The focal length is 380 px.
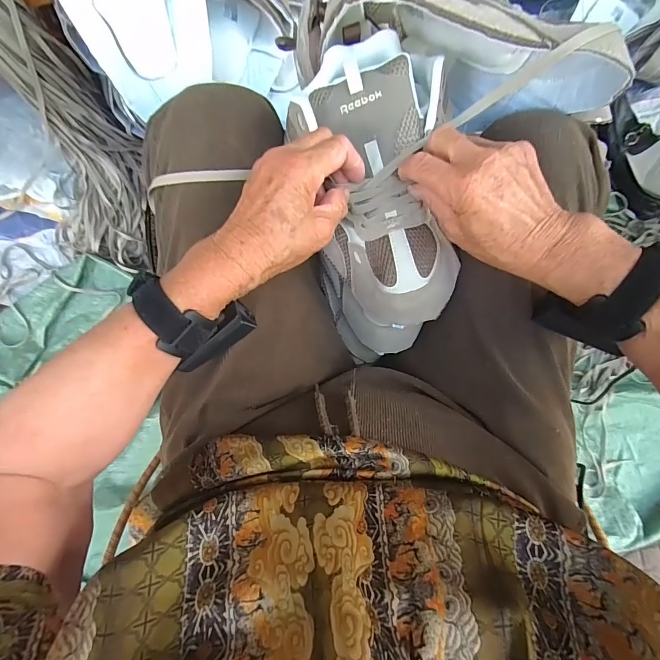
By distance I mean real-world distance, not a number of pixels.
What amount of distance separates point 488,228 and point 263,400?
22.9 centimetres

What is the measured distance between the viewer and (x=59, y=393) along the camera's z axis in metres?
0.23

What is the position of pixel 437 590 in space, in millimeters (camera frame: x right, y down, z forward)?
(50, 123, 177)

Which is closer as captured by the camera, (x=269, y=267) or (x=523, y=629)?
(x=523, y=629)

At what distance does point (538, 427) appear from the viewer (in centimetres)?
31.6

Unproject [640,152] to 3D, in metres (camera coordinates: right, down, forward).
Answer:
(0.561, -0.321, 0.679)

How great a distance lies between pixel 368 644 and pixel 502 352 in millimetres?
244

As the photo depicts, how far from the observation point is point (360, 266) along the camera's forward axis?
34.9cm

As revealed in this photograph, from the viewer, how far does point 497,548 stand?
21.3 centimetres

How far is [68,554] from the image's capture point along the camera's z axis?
234 mm

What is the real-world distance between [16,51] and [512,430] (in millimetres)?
771

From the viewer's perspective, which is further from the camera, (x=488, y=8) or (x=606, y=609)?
(x=488, y=8)

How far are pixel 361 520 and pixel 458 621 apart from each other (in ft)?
0.21

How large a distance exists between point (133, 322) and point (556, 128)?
15.67 inches

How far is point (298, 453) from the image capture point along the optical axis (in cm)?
26.7

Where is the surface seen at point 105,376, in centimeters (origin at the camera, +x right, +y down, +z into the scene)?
(-14.4, 3.0, 24.1)

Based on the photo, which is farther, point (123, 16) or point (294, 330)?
point (123, 16)

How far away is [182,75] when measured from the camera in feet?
1.82

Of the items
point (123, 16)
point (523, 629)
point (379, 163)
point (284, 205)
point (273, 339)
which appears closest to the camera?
point (523, 629)

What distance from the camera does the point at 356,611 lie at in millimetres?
165

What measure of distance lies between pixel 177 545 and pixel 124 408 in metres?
0.10

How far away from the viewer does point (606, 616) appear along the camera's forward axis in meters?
0.18

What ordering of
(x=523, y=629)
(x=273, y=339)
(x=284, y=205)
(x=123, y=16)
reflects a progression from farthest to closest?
(x=123, y=16), (x=273, y=339), (x=284, y=205), (x=523, y=629)
